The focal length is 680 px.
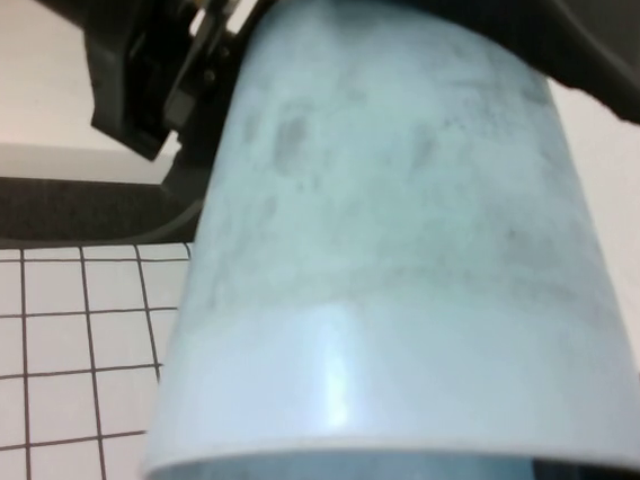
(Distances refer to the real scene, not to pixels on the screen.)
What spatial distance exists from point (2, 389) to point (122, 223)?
0.631 ft

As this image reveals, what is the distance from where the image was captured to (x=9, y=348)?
0.448m

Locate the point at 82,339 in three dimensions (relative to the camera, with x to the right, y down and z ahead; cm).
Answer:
(-16.2, 6.8, 46.8)

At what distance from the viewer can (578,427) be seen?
0.250 feet

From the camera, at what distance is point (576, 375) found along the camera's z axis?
0.261 ft

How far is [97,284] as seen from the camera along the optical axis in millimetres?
505

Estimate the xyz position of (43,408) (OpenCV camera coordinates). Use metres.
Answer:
(-0.171, 0.104, 0.425)

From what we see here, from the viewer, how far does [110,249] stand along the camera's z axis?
53.3 cm

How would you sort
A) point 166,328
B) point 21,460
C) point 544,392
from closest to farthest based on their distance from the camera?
point 544,392 < point 21,460 < point 166,328

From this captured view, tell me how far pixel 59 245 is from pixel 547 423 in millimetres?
516

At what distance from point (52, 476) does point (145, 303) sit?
0.143 m

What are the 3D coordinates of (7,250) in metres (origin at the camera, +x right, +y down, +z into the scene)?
(-0.231, 0.008, 0.508)

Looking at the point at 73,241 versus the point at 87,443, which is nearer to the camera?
the point at 87,443

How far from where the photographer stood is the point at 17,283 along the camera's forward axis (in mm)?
486

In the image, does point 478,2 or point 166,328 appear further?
point 166,328

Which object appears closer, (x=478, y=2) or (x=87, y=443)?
(x=478, y=2)

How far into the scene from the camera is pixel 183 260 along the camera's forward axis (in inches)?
21.55

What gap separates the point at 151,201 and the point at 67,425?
22.9 cm

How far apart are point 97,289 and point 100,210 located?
0.101 meters

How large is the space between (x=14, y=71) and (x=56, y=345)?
267 mm

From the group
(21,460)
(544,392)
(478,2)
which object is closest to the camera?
(544,392)

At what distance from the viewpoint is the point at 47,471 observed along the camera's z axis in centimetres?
39.8

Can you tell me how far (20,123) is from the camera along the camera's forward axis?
0.550 meters
